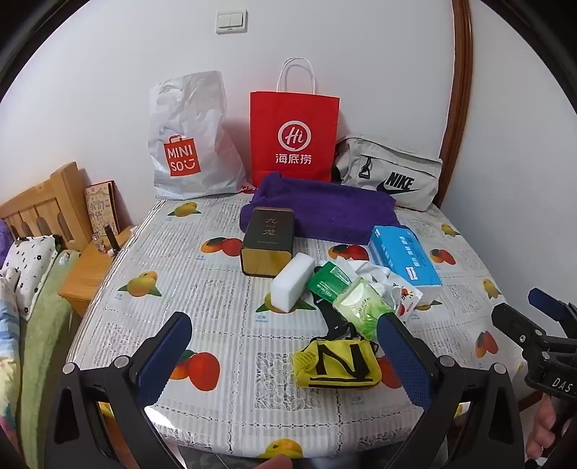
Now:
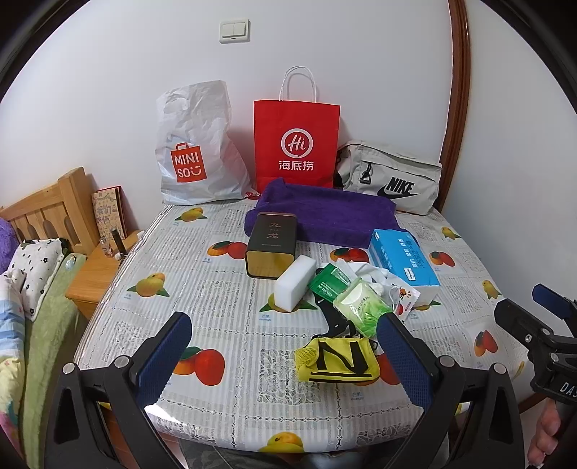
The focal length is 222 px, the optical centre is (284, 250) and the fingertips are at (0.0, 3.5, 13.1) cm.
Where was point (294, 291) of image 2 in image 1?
[291, 290]
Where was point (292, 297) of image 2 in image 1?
[289, 296]
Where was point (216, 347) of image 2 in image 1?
[210, 350]
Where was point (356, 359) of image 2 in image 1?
[357, 363]
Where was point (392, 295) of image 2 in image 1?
[394, 295]
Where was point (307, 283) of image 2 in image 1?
[305, 282]
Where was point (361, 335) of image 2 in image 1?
[362, 337]
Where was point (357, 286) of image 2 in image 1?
[358, 286]
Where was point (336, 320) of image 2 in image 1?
[336, 321]
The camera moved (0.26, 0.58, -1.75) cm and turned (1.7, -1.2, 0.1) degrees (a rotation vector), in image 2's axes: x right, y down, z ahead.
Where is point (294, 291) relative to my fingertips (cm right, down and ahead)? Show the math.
Same point in image 1: (291, 290)
Lens distortion: small
Corrected for the turn = (291, 290) rotated by (-1.7, 1.2, -0.1) degrees = (296, 297)
Disparity in y = 297 - 291 = 6 px, too small to triangulate
Depth by eye: about 30.9 cm
Right of the camera = (x - centre x) * depth / focal length = (294 - 284) * 30.9 / 222 = 1.4 cm
Down from the camera = (y - centre y) * depth / focal length = (291 - 250) * 30.9 / 222 = 5.7 cm
Offset = (right, down, depth) - fingertips = (1.4, 5.7, 30.9) - (0.0, 3.5, 13.1) = (1.4, 2.2, 17.8) cm
Between the fingers? no
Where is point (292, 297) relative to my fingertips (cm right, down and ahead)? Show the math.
Same point in image 1: (289, 296)
Lens distortion: small
Corrected for the turn = (289, 296) rotated by (-1.7, 1.2, -0.1) degrees = (294, 303)
Disparity in y = 303 - 297 = 6 px, too small to triangulate
Depth by eye: about 31.2 cm
Right of the camera = (x - centre x) * depth / focal length = (292 - 284) * 31.2 / 222 = 1.1 cm
Down from the camera = (y - centre y) * depth / focal length = (297 - 250) * 31.2 / 222 = 6.6 cm
Offset = (right, down, depth) - fingertips = (1.1, 6.6, 31.2) - (0.0, 3.5, 13.1) = (1.1, 3.1, 18.1) cm
Between the fingers? no
